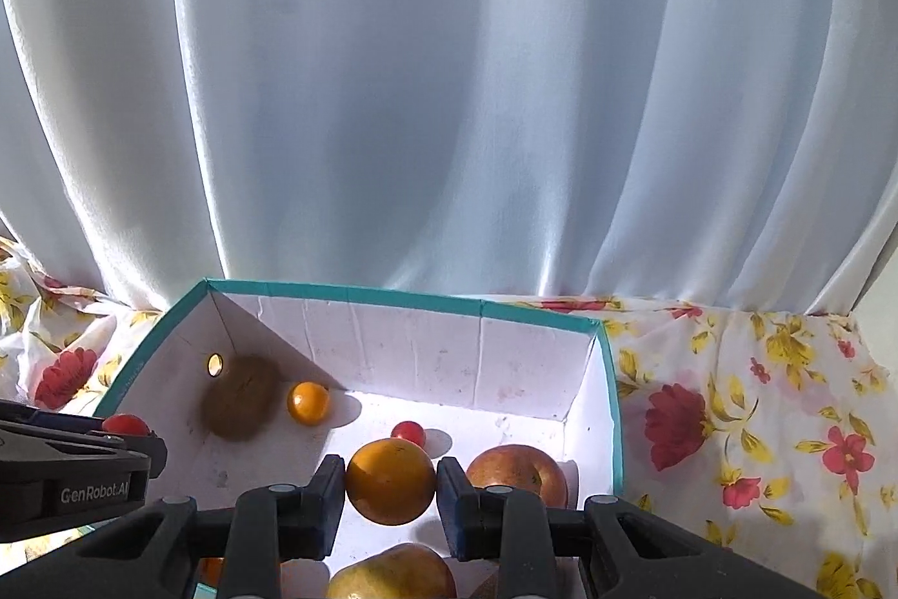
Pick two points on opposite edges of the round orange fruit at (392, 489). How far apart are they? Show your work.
Physical size ≈ 2.5 cm
Edge pixels: (384, 439), (398, 525)
Size in pixels = √((398 − 384)² + (525 − 439)²) = 87 px
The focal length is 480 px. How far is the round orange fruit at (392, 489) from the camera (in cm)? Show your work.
Distance from the camera = focal length × physical size ÷ size in pixels = 480 × 2.5 ÷ 87 = 13.8 cm
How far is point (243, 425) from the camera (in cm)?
35.4
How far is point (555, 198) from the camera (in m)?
0.366
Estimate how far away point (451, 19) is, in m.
0.272
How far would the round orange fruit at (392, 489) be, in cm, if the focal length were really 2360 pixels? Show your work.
Distance from the camera = focal length × physical size ÷ size in pixels = 2360 × 2.5 ÷ 87 = 67.8 cm
